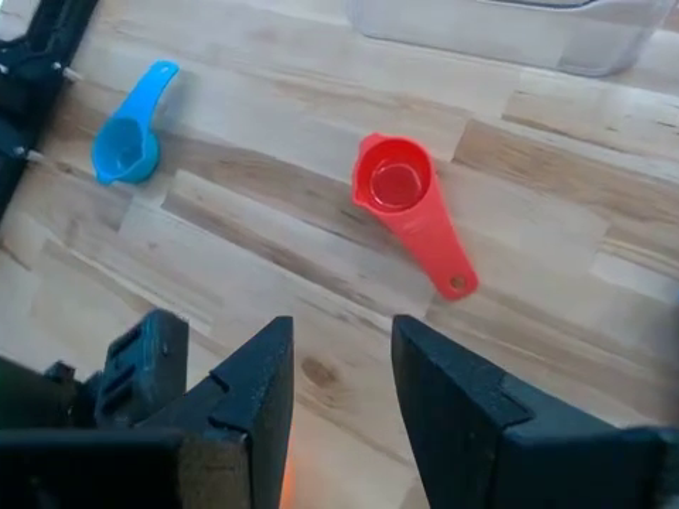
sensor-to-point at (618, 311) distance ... 0.318m
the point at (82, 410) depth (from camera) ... 0.208m
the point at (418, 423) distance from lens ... 0.089m
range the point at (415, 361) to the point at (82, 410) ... 0.189m
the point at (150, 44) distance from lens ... 0.492m
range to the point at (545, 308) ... 0.332m
